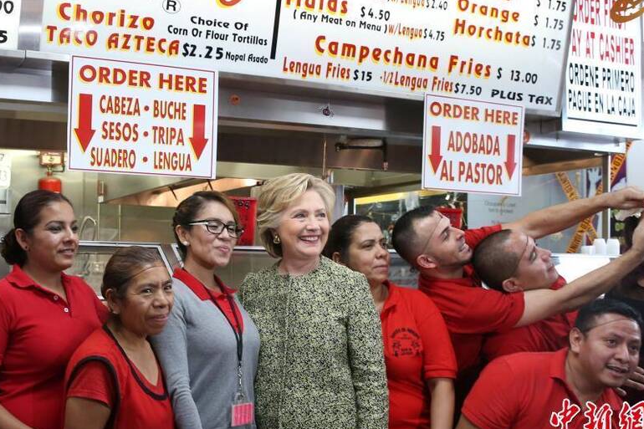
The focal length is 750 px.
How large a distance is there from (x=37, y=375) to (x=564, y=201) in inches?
193

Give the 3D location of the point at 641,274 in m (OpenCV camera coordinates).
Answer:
(0.90, 0.17, 2.12)

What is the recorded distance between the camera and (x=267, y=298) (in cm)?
223

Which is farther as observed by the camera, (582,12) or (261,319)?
(582,12)

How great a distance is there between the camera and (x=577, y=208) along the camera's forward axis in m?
2.57

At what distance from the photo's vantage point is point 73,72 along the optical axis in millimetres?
2536

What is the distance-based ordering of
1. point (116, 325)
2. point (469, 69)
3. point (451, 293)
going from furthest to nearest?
point (469, 69)
point (451, 293)
point (116, 325)

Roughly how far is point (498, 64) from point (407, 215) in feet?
3.98

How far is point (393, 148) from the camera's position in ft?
14.8

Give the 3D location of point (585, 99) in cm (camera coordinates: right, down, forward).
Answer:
(127, -56, 364)

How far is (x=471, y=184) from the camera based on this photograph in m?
3.19

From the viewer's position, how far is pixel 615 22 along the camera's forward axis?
3.70 m

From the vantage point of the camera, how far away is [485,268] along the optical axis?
7.91 feet

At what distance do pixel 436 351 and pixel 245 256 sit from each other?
3.60 ft

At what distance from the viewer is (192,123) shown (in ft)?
8.91

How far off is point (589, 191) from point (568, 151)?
329 cm

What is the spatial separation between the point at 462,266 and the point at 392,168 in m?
2.07

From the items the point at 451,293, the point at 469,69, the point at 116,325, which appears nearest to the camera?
the point at 116,325

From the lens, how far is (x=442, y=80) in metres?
3.31

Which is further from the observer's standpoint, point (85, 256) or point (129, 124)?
point (85, 256)

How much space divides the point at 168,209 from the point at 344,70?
4367mm

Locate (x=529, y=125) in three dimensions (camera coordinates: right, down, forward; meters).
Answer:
(0.98, -0.42, 3.59)
